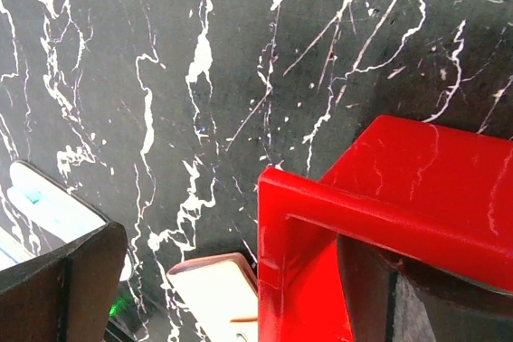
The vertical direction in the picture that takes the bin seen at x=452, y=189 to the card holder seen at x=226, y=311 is down.
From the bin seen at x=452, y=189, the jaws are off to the left as seen in the photo.
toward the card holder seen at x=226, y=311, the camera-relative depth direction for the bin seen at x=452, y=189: farther
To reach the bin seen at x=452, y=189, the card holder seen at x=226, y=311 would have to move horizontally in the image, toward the right.
